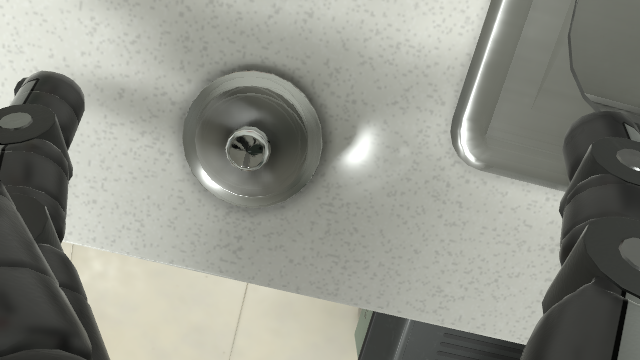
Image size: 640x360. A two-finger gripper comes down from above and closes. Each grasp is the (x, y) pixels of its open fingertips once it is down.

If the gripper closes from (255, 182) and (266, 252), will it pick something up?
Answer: No

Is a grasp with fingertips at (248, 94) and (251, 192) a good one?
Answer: Yes

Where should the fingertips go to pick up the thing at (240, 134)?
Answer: [[209, 123], [290, 164]]

